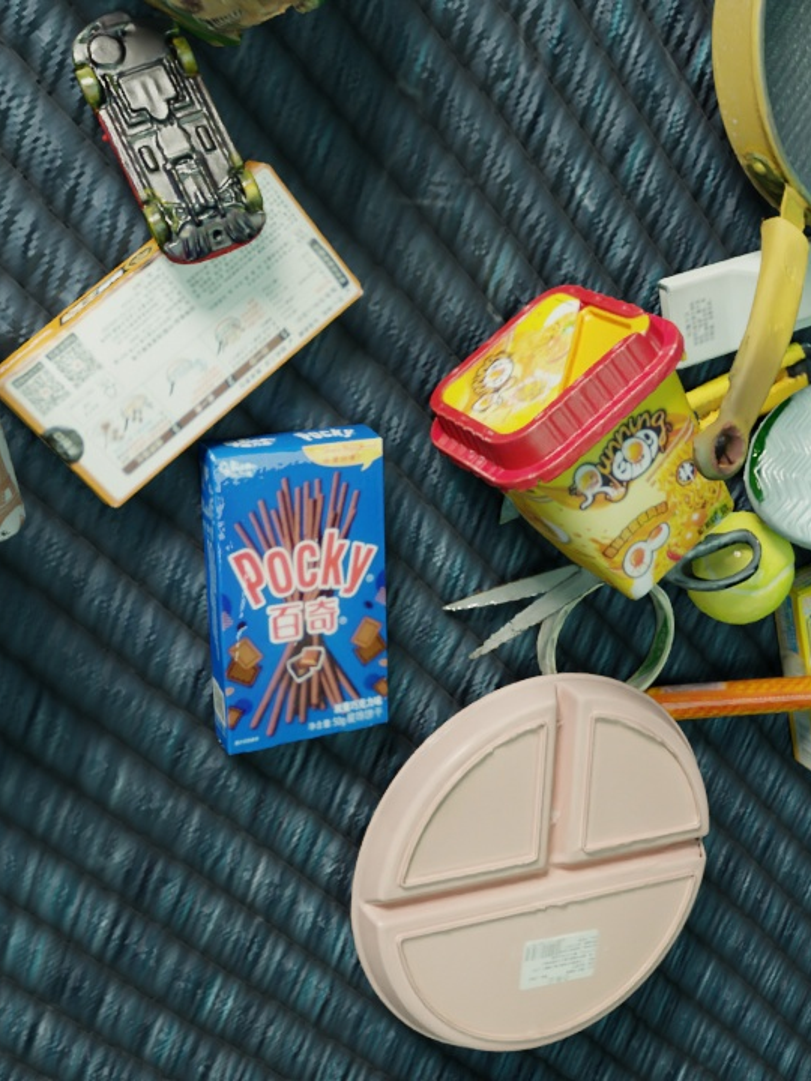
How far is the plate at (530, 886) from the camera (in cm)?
78.3
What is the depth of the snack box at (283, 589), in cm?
68.2
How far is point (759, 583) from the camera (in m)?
0.765
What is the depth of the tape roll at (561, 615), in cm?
79.8
